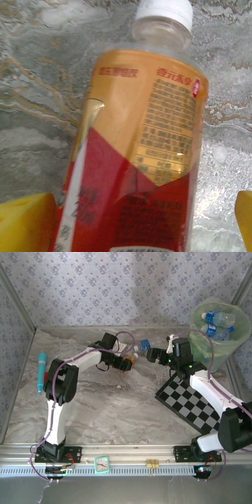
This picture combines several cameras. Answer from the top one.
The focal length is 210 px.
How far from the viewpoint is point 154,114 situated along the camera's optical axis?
0.239ft

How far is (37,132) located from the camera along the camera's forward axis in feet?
0.39

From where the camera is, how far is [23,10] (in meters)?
0.12

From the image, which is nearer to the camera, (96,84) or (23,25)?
(96,84)

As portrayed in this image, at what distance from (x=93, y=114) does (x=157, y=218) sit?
1.75 inches

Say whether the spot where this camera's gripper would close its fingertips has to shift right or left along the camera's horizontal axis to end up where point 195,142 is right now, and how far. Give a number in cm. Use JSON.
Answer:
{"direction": "right", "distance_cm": 1.9}

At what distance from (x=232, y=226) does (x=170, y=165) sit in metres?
0.11

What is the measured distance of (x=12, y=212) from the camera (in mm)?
75

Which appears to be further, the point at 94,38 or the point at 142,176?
the point at 94,38

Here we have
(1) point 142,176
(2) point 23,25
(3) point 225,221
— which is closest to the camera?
(1) point 142,176

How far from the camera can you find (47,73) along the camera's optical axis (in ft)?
0.40

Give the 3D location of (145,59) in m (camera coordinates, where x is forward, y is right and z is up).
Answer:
(0.076, 0.007, 0.025)

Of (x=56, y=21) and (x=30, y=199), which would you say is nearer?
(x=30, y=199)

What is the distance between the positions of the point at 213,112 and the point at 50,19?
0.12m

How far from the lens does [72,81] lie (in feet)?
0.41

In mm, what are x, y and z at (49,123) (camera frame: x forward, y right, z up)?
(119, -43, 1)

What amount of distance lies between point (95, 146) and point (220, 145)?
0.11m

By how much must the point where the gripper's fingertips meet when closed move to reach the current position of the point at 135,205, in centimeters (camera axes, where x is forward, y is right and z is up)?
(-2.3, -0.5, 0.9)

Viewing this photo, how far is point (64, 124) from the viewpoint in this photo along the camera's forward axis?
121mm

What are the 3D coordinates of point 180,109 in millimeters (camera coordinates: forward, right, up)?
(76, 21, 6)

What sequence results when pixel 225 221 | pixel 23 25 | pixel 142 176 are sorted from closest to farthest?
pixel 142 176
pixel 23 25
pixel 225 221

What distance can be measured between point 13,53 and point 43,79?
2.0 cm

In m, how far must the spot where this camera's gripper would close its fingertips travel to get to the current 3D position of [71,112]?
0.07

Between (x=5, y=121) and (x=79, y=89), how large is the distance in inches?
1.68

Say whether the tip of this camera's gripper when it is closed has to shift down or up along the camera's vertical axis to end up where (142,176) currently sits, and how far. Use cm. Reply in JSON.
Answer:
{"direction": "up", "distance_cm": 1.8}

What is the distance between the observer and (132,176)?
6.9 cm

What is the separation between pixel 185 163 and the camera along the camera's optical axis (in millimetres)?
77
